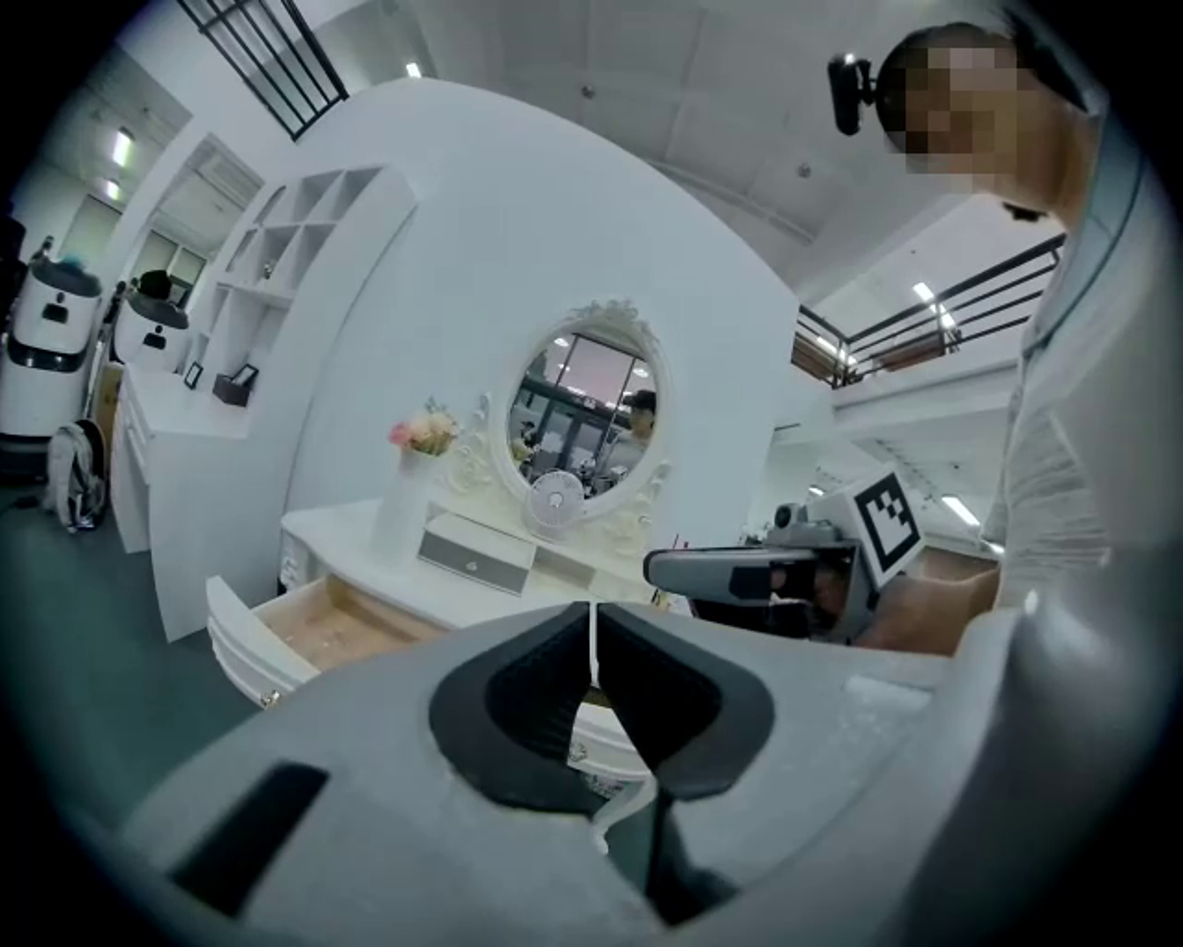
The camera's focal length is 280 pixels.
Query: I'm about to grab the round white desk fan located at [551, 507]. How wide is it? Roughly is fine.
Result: 15 cm.
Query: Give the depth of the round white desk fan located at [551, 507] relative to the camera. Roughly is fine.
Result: 73 cm.
